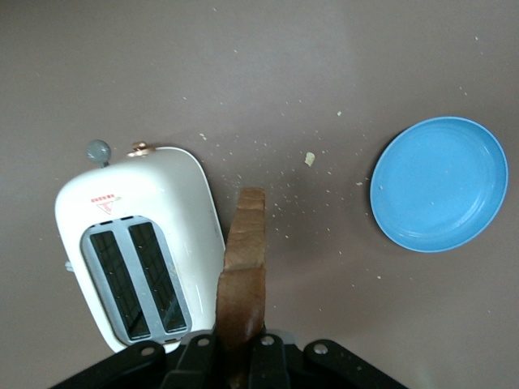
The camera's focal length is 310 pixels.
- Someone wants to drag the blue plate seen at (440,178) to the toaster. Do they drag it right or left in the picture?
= left
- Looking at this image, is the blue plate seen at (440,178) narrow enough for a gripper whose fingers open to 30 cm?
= yes
